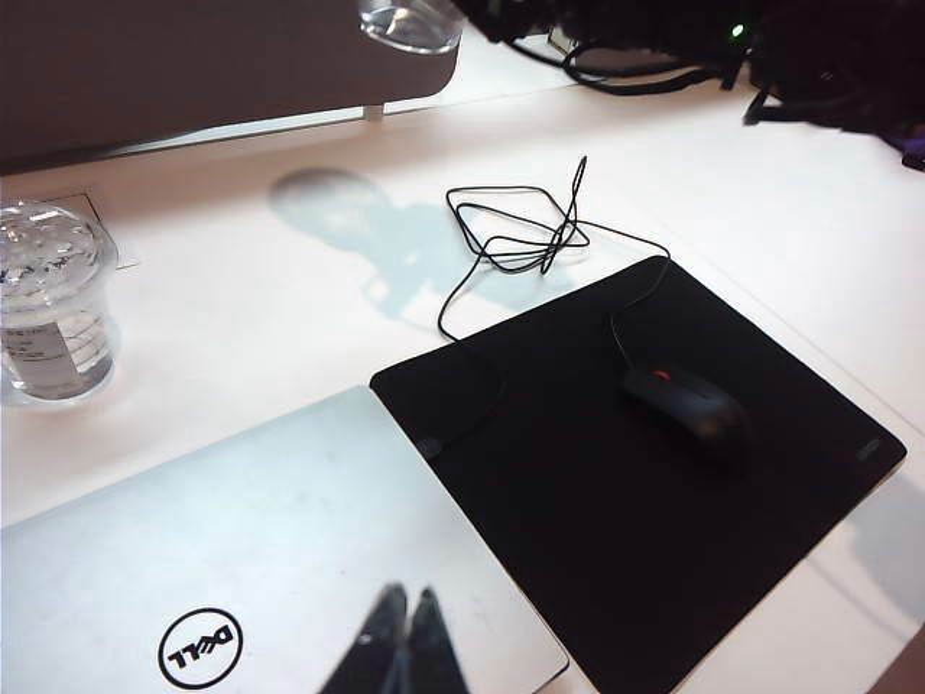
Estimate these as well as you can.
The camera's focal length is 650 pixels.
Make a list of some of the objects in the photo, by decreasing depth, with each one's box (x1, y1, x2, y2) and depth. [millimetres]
dark desk divider panel: [0, 0, 455, 172], 549 mm
black computer mouse: [621, 367, 753, 470], 495 mm
black mouse pad: [371, 257, 905, 694], 441 mm
silver Dell laptop: [1, 387, 568, 694], 374 mm

